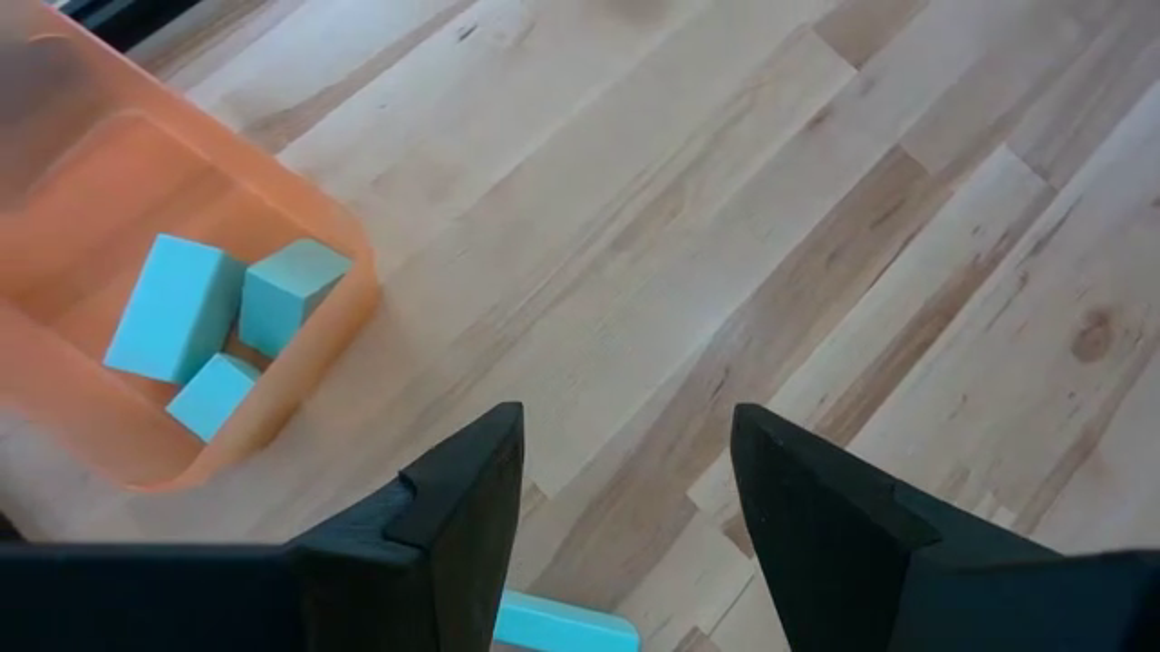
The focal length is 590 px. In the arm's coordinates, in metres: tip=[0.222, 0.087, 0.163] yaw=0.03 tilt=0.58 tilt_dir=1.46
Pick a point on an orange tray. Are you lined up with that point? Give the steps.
Orange tray: at (274, 383)
Going straight down, the gripper lands at: (572, 454)
Gap right in the image ≈ -0.121 m
Gap up in the image ≈ 0.026 m
Image right, in the arm's axes = (cos(yaw), sin(yaw)) = (cos(0.03), sin(0.03)) = (1.000, 0.030)
Image up, in the arm's axes = (-sin(yaw), cos(yaw)) = (-0.030, 1.000)
Move = gap right * image right + gap up * image up = -0.121 * (1.000, 0.030) + 0.026 * (-0.030, 1.000) = (-0.122, 0.022) m
Goal = tip + move = (0.222, 0.087) + (-0.122, 0.022) = (0.100, 0.109) m
Distance to move = sqrt((-0.122)^2 + 0.022^2) = 0.124 m
Lined up (within 0.02 m)? 0.124 >= 0.02, so no
